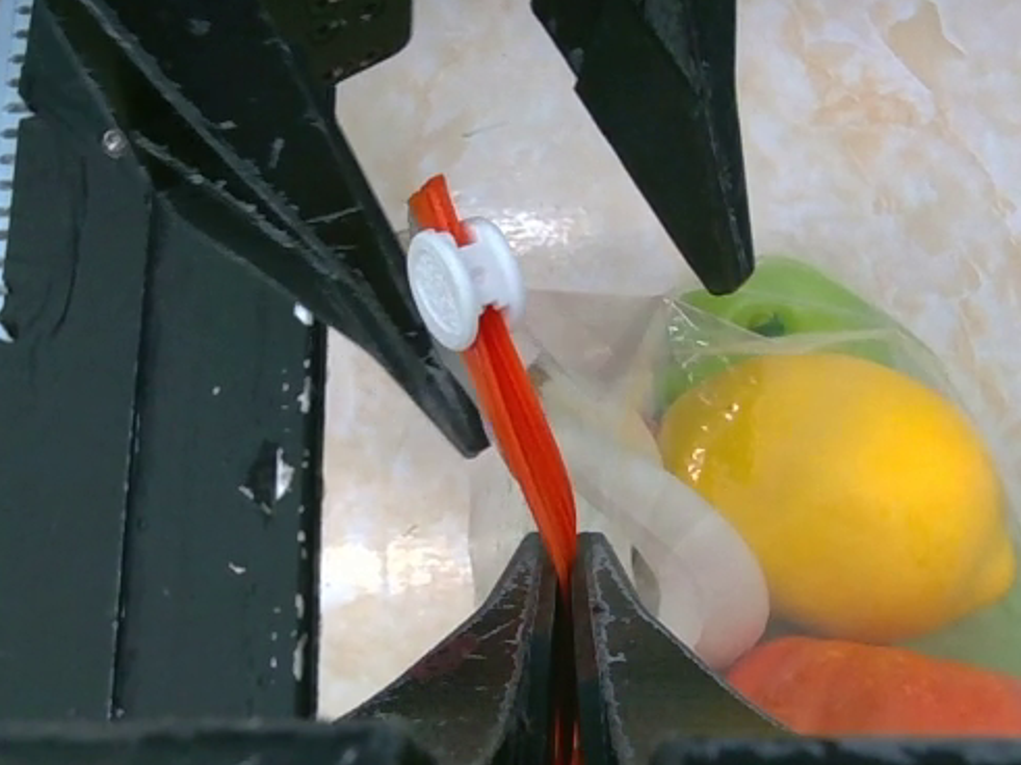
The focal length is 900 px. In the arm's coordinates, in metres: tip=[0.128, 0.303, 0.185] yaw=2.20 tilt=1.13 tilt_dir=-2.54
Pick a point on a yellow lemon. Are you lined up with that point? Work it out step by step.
Yellow lemon: pixel (822, 447)
Going straight down, the gripper lands at: (540, 611)
Error right in the image: about 0.055 m
Error up in the image: about 0.026 m
Image right, in the arm's axes = (cos(yaw), sin(yaw)) = (cos(2.20), sin(2.20)) = (-0.589, 0.808)
Image up, in the arm's axes = (-sin(yaw), cos(yaw)) = (-0.808, -0.589)
Move = error right * image right + error up * image up = 0.055 * (-0.589, 0.808) + 0.026 * (-0.808, -0.589) = (-0.053, 0.029) m
Target = tip + move = (0.128, 0.303) + (-0.053, 0.029) = (0.075, 0.332) m
Length of the move = sqrt((-0.053)^2 + 0.029^2) = 0.060 m
Lined up (within 0.02 m)? 0.060 >= 0.02, so no
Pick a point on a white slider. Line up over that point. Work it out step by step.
White slider: pixel (466, 281)
Going straight down, the gripper lands at: (540, 611)
Error right in the image: about -0.017 m
Error up in the image: about 0.028 m
Image right, in the arm's axes = (cos(yaw), sin(yaw)) = (cos(2.20), sin(2.20)) = (-0.589, 0.808)
Image up, in the arm's axes = (-sin(yaw), cos(yaw)) = (-0.808, -0.589)
Move = error right * image right + error up * image up = -0.017 * (-0.589, 0.808) + 0.028 * (-0.808, -0.589) = (-0.013, -0.030) m
Target = tip + move = (0.128, 0.303) + (-0.013, -0.030) = (0.115, 0.273) m
Length of the move = sqrt((-0.013)^2 + (-0.030)^2) = 0.033 m
Already lined up (within 0.02 m)? 0.033 >= 0.02, so no
